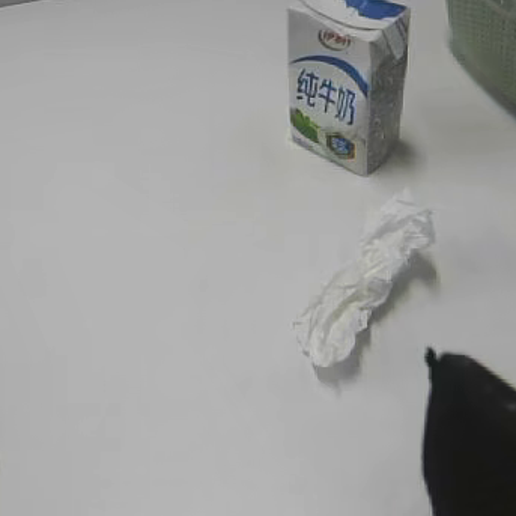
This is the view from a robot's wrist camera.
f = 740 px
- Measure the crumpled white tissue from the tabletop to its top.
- 2.8 centimeters
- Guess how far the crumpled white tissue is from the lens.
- 38.3 centimeters
